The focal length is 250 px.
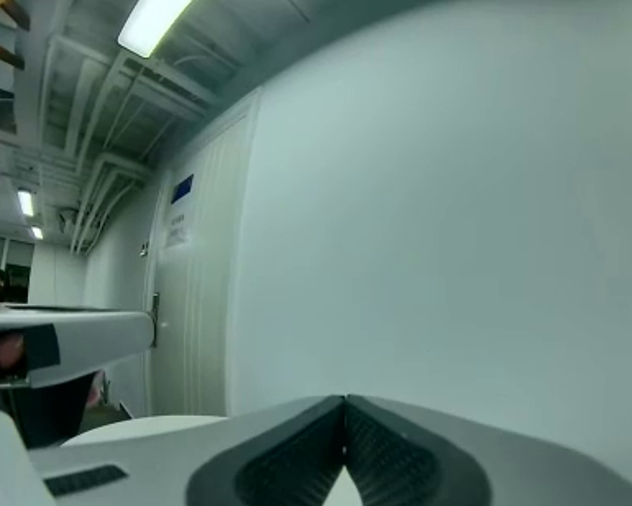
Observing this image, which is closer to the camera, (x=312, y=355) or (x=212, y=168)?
(x=312, y=355)

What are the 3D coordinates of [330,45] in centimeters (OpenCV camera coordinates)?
(2.9, -64.9, 66.2)

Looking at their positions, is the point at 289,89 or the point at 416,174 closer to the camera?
the point at 416,174

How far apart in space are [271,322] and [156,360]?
78.2cm

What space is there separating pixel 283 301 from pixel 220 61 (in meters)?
1.159

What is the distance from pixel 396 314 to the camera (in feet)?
1.288

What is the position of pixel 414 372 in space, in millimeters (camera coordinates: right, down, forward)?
(159, 194, 357)

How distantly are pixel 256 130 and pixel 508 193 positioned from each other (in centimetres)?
72.5

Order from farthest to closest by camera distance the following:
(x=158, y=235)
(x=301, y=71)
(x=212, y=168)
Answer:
(x=158, y=235)
(x=212, y=168)
(x=301, y=71)

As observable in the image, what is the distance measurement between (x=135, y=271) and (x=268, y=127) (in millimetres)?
1143

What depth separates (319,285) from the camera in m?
0.497

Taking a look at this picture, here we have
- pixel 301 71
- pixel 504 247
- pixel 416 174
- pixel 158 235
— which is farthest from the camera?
pixel 158 235

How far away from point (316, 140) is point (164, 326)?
0.906 metres

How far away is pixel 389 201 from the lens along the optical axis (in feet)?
1.437

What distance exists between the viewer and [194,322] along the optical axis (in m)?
0.783

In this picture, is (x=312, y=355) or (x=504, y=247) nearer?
(x=504, y=247)

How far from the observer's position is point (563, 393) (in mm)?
214

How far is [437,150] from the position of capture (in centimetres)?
39.9

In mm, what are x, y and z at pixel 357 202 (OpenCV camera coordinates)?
(79, -99, 481)

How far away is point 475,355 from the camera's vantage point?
306 mm

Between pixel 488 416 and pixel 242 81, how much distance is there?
1.313 meters

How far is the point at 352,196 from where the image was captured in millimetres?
491

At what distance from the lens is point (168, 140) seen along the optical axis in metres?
1.362
